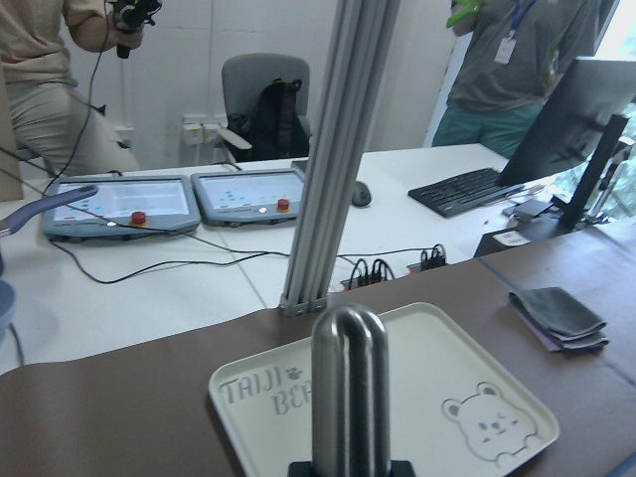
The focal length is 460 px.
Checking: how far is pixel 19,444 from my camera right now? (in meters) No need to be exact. 0.45 meters.
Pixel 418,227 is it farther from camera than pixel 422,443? Yes.
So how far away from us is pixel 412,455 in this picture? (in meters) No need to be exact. 0.51 meters.
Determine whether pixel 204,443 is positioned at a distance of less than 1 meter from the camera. Yes.
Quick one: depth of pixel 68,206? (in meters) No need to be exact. 0.90 meters.
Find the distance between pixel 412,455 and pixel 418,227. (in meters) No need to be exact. 0.71 meters.
